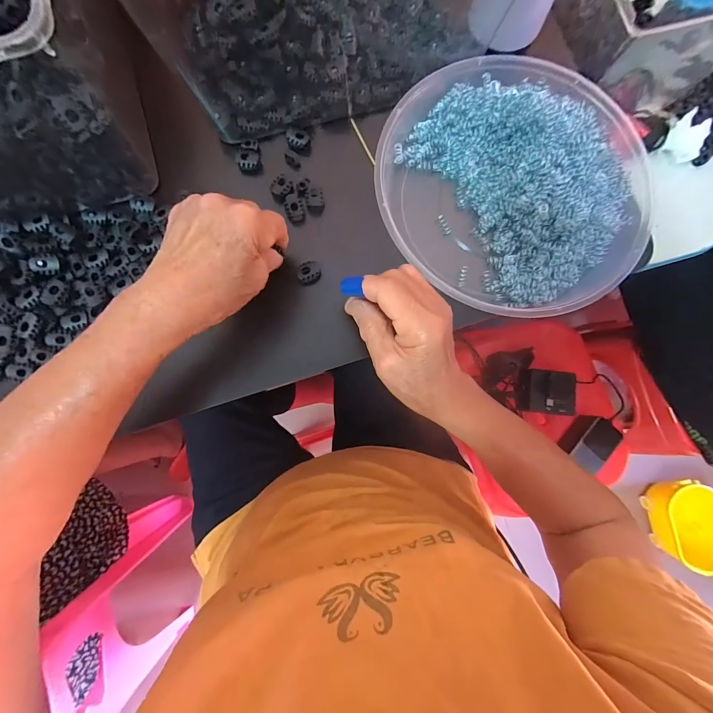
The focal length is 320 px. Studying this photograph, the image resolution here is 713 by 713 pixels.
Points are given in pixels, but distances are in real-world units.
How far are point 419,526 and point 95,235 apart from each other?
1.235ft

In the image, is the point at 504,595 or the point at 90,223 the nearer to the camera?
the point at 504,595

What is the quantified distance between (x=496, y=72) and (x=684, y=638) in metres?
0.425

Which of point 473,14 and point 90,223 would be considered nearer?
point 90,223

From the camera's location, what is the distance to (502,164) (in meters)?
0.295

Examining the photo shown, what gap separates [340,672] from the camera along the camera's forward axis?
7.08 inches

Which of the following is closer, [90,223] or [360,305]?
[360,305]

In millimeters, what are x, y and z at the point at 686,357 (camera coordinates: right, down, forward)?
(568, 2, 555)

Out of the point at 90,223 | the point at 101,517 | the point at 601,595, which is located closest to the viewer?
the point at 601,595

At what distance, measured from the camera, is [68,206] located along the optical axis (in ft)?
0.936

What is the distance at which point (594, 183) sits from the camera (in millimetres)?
284

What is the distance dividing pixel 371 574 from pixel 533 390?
42.6cm

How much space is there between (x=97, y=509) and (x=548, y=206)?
953 millimetres

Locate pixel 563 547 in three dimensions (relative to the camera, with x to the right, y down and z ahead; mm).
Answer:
(185, 171, 288)

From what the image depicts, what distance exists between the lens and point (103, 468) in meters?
0.809

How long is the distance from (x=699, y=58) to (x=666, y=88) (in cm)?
8.2

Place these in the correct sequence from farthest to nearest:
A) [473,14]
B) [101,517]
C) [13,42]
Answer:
[101,517], [473,14], [13,42]

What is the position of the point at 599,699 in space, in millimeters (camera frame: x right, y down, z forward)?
(109, 154, 145)

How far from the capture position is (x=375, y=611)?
0.683 ft

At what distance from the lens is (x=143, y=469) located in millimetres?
907

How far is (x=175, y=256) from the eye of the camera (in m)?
0.194

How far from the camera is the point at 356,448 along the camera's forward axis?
0.403 metres

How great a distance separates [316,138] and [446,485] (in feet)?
1.283
